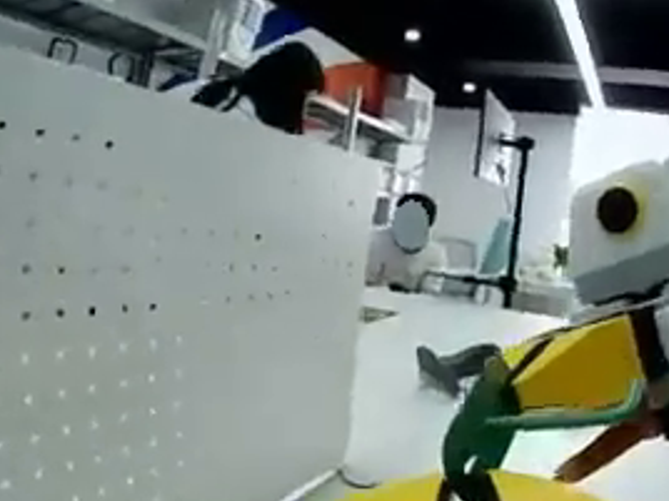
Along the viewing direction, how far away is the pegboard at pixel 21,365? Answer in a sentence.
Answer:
Seen from the camera, the pegboard at pixel 21,365 lies at a depth of 27.2 centimetres.
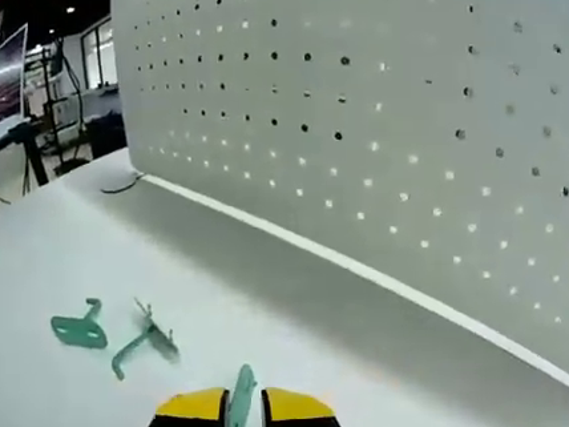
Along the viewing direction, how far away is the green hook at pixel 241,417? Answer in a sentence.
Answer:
Seen from the camera, the green hook at pixel 241,417 lies at a depth of 11.1 centimetres.
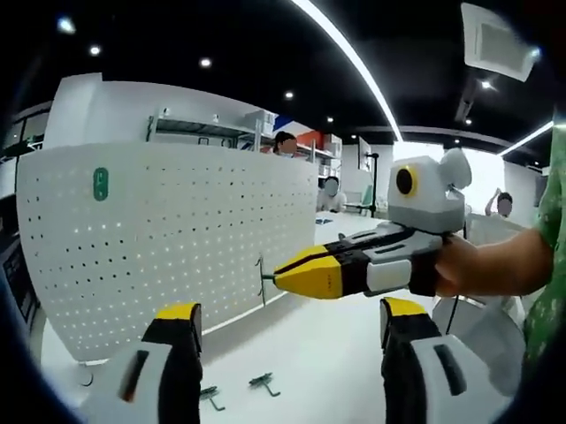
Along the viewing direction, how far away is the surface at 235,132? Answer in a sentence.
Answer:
Seen from the camera, the surface at 235,132 lies at a depth of 256.9 centimetres.
